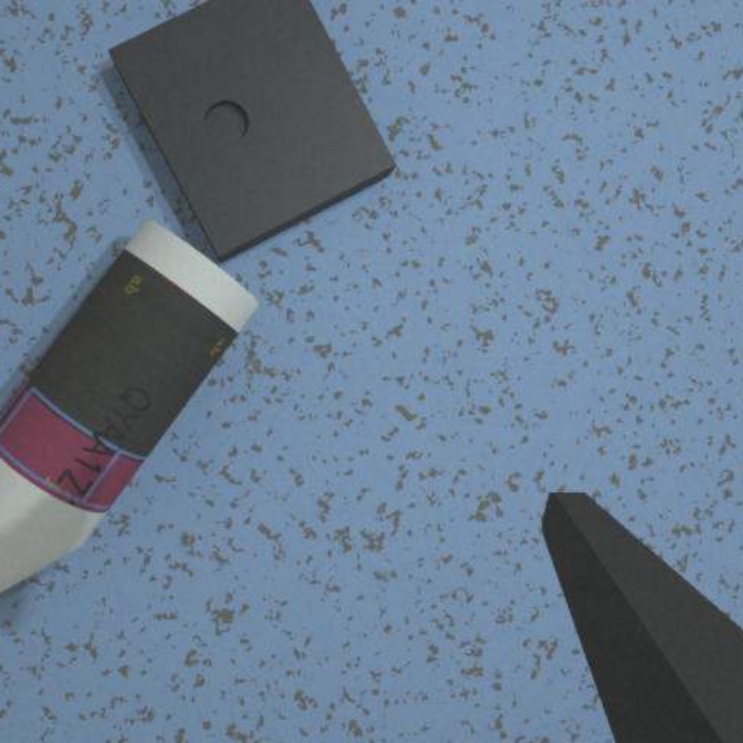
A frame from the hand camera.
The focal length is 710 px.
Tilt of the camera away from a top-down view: 10 deg
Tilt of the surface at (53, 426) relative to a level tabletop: 9 deg
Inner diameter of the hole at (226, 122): 0.019 metres
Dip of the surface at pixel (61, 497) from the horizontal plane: 28 deg
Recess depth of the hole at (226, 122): 0.004 metres
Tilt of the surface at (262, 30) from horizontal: 0 deg
